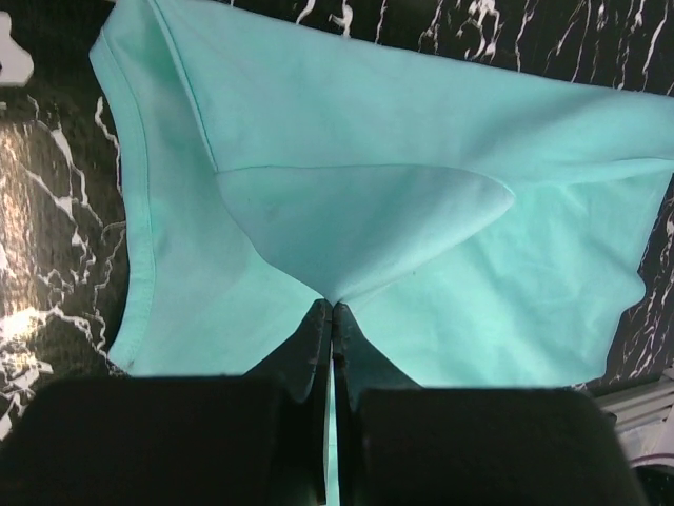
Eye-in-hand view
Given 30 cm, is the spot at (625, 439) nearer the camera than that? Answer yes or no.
No.

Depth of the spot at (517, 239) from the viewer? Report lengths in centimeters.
39.6 cm.

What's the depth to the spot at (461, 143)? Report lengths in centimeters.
31.6 cm.

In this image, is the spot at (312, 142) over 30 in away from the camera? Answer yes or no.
No.

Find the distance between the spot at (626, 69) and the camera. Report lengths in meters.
0.395 m.

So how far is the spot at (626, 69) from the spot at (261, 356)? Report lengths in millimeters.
433 mm.

